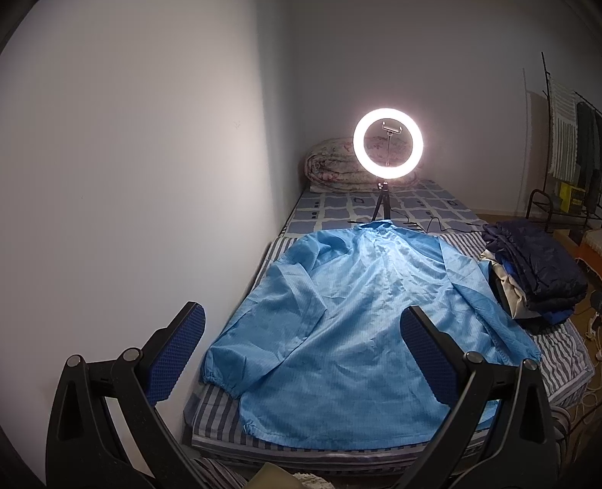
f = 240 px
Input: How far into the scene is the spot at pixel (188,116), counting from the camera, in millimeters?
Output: The spot at pixel (188,116) sits about 354 mm away.
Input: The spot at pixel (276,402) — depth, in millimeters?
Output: Its depth is about 337 mm.
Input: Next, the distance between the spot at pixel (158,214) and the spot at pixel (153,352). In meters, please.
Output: Roughly 0.309 m in a straight line.
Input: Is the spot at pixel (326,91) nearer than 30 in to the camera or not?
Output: No.
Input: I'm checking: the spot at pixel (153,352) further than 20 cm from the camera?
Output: No.
